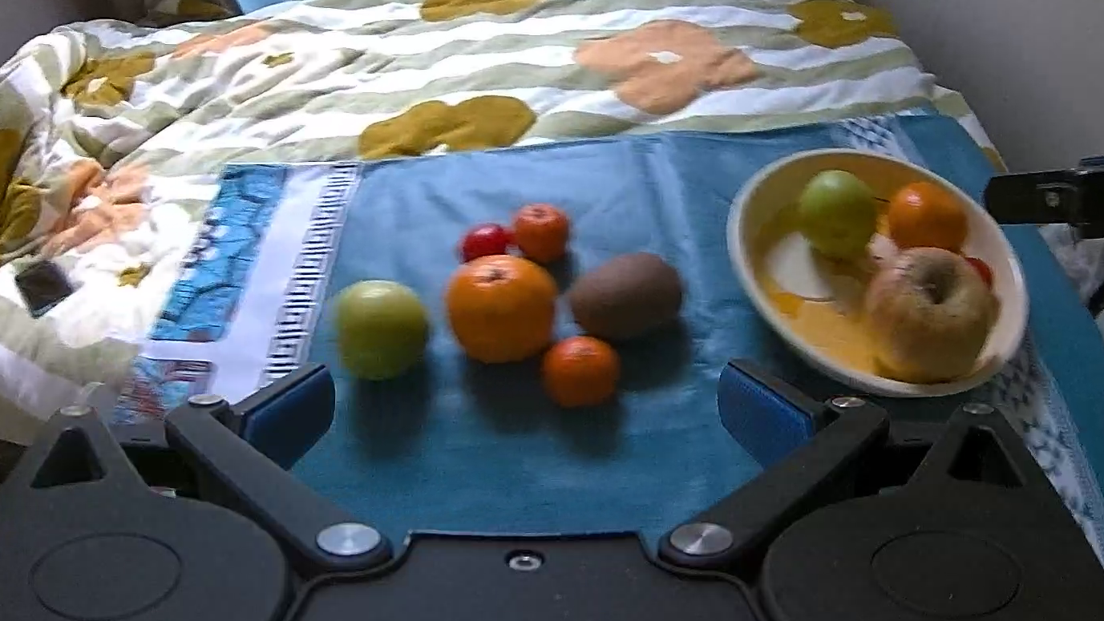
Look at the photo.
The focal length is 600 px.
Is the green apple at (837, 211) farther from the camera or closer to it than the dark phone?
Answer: closer
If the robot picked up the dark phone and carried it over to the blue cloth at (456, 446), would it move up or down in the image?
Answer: down
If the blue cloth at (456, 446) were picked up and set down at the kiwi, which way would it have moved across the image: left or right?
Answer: right
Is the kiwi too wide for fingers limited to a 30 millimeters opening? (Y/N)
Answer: Y
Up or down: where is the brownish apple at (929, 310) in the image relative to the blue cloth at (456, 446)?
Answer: up
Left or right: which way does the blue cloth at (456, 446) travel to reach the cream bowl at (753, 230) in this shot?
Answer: right
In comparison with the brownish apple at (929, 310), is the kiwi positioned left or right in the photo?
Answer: left
